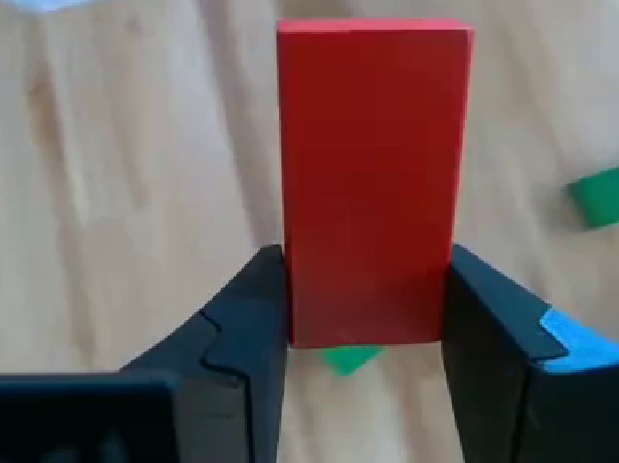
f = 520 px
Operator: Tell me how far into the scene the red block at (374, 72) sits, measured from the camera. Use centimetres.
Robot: 7.8
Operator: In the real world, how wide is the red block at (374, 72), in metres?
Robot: 0.028
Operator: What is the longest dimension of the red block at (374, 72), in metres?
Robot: 0.056
